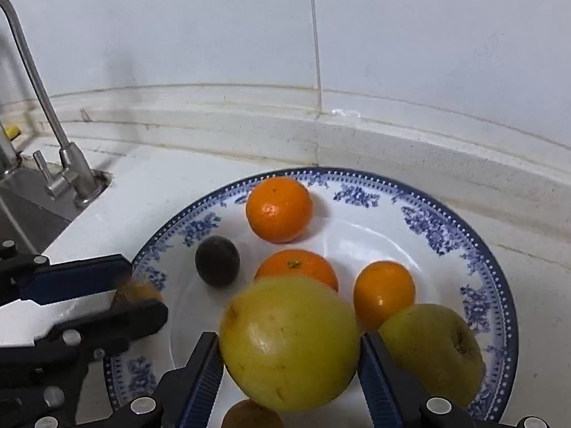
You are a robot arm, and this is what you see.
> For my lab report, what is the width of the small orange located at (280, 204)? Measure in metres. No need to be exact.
0.04 m.
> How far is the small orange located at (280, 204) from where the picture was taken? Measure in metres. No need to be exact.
0.19 m.
